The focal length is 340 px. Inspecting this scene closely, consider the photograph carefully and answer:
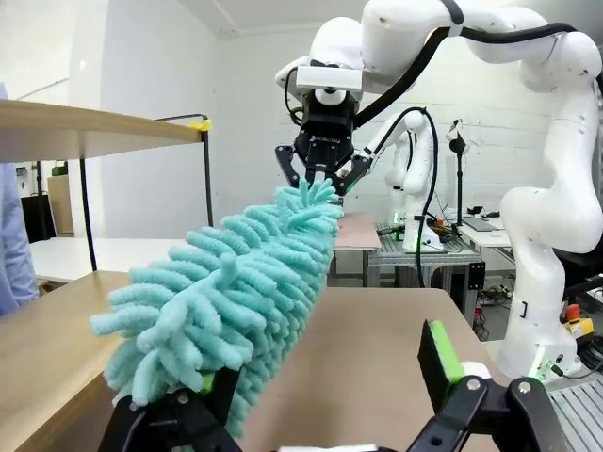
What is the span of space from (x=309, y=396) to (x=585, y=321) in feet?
2.324

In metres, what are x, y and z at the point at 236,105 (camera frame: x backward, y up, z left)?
(-3.107, 1.348, 0.702)

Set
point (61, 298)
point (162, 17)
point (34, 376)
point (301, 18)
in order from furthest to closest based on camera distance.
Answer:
point (301, 18) → point (162, 17) → point (61, 298) → point (34, 376)

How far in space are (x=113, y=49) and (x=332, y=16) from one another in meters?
2.129

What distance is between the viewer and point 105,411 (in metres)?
0.358

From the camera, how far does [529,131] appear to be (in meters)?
2.831

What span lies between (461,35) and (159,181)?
216.9 centimetres

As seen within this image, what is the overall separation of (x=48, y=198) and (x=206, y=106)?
1685mm

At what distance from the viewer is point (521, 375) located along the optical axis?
0.577 meters

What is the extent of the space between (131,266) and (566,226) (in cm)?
122.8

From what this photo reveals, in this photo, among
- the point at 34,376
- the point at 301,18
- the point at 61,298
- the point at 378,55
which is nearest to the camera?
the point at 34,376

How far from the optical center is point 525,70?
53.0 centimetres

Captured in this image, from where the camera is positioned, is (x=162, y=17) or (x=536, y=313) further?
(x=162, y=17)

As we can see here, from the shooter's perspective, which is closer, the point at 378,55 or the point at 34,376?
the point at 34,376

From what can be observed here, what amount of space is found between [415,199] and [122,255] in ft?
4.515

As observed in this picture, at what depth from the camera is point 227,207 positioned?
3.335 m

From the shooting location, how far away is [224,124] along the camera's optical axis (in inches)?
124.22

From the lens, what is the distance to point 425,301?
0.708 meters

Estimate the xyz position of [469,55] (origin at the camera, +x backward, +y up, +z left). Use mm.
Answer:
(-2740, 1855, -1588)

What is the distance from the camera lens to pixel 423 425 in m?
0.346

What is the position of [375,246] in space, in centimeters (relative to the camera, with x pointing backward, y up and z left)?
(-161.8, -1.4, -32.3)

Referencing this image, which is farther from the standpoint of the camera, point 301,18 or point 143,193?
point 301,18

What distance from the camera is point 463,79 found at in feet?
9.215
